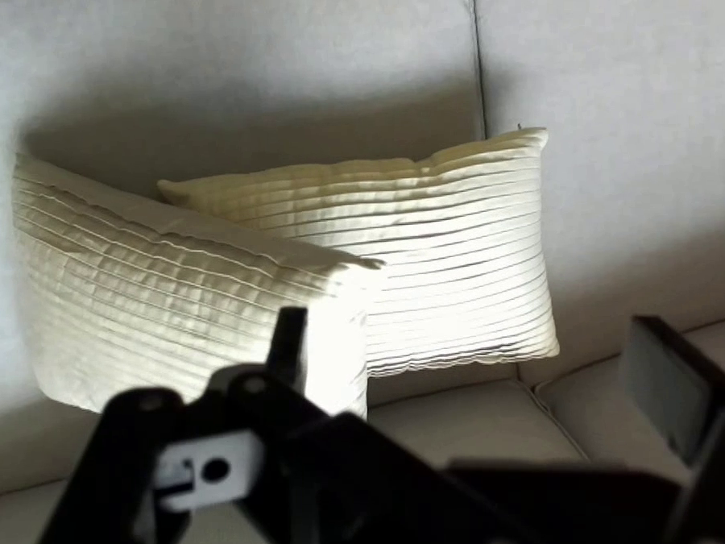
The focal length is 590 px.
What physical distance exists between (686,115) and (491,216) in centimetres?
38.1

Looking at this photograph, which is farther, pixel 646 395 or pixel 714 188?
pixel 714 188

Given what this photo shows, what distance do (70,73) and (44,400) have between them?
38.9 centimetres

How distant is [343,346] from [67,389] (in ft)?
1.063

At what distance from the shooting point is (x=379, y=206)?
0.628 m

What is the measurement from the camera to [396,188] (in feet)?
2.077

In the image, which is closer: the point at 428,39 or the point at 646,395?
the point at 646,395

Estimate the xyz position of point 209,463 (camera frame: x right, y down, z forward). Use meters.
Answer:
(-0.029, 0.037, 0.113)

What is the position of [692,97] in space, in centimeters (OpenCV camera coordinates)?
(44.8, -23.8, 82.1)

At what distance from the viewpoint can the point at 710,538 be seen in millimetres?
72

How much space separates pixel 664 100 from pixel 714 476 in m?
0.851

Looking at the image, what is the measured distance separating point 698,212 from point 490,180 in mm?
401

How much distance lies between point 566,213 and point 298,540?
30.95 inches

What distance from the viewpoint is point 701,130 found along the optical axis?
0.835 metres

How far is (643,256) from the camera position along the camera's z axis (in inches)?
33.78

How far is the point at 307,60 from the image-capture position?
0.703m

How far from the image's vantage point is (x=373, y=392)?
2.714 ft

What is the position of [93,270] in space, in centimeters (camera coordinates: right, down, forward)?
(-24.5, -0.2, 53.1)

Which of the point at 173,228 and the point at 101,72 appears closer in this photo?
the point at 173,228

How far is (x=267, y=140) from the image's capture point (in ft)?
2.334

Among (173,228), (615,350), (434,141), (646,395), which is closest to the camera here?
(646,395)

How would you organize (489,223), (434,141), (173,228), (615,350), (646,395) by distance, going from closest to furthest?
1. (646,395)
2. (173,228)
3. (489,223)
4. (434,141)
5. (615,350)

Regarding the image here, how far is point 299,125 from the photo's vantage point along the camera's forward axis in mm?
716
